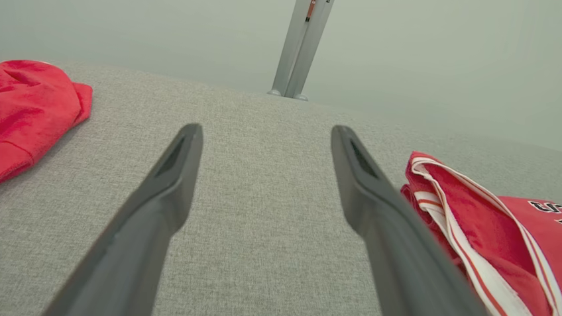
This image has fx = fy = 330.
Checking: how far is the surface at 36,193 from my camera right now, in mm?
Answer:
220 mm
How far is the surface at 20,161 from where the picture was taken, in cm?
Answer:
21.5 cm
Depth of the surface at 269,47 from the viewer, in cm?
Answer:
71.1 cm
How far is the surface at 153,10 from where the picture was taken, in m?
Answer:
0.625 m
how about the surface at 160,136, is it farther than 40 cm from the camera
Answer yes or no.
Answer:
no
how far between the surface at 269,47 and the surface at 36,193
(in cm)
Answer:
58.4 cm
